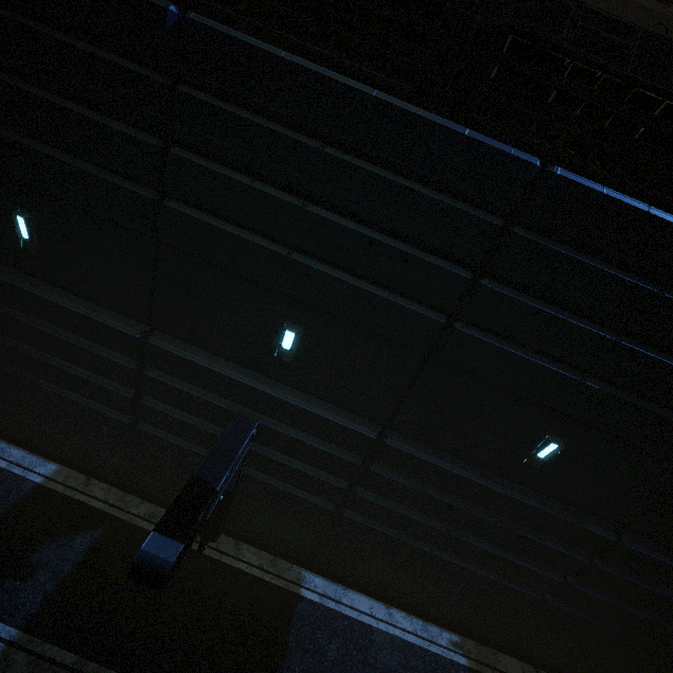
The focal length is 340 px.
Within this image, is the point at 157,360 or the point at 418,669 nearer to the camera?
the point at 157,360

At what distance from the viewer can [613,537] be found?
7.81m

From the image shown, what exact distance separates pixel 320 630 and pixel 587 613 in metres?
7.22

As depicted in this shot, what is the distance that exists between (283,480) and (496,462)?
527 cm

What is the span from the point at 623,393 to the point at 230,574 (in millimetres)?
10690

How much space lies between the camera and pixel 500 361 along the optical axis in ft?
21.3

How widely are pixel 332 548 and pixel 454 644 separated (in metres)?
4.72

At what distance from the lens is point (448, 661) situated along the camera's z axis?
32.1 feet

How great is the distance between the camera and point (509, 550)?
8.53 metres

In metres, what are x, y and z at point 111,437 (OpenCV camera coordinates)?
(-6.49, 2.90, 9.76)

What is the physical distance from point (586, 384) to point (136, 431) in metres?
10.6

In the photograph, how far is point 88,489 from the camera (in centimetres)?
1019

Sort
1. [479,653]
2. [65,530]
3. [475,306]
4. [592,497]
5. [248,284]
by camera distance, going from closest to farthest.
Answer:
1. [475,306]
2. [248,284]
3. [592,497]
4. [65,530]
5. [479,653]

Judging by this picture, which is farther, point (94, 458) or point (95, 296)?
point (94, 458)

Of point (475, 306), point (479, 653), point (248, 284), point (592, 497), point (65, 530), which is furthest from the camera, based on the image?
point (479, 653)

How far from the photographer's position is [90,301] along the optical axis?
7.88 meters

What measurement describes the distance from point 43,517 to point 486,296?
490 inches

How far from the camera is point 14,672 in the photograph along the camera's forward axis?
22.5 feet

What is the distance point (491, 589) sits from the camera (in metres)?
9.26

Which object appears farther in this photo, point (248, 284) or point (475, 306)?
point (248, 284)

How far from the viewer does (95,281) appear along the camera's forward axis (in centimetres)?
762

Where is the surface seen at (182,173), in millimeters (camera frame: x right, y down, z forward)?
(-2758, -2924, 6072)

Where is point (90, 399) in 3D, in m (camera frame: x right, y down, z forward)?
(-6.50, 1.65, 8.94)
